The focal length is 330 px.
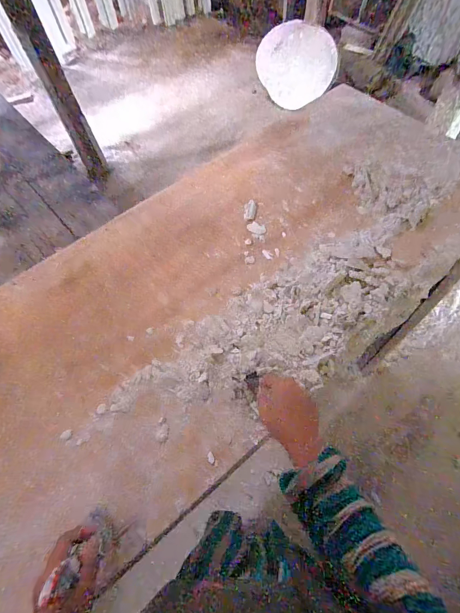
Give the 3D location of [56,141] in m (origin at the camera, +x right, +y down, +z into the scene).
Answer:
(-1.036, -0.987, 2.040)

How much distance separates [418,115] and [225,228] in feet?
7.371

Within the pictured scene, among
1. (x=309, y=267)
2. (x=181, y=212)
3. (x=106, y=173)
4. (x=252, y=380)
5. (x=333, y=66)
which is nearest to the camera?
(x=252, y=380)

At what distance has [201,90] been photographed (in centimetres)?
245.0

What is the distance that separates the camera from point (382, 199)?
762 mm

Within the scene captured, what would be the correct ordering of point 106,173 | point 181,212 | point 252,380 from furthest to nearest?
point 106,173, point 181,212, point 252,380

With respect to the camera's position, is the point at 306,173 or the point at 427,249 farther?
the point at 306,173

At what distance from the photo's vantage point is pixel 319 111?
989mm

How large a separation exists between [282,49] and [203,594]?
272.0cm

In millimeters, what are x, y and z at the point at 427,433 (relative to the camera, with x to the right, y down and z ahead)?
(779, 503, 1278)

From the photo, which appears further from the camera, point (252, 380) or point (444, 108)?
point (444, 108)

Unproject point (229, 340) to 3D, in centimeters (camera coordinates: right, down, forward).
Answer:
(0.0, 6.3, 60.2)

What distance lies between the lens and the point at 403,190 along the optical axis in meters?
0.766

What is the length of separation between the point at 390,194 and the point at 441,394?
0.965 m

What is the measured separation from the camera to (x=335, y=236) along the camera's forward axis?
0.725 m

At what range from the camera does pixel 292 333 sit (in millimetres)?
619

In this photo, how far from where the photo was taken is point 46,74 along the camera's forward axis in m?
1.485

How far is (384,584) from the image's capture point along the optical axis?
12.88 inches

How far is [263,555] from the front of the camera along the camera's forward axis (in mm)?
398

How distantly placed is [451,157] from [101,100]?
2365 millimetres

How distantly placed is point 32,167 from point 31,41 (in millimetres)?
573

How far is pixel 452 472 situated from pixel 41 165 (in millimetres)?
1947

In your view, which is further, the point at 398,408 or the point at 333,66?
the point at 333,66
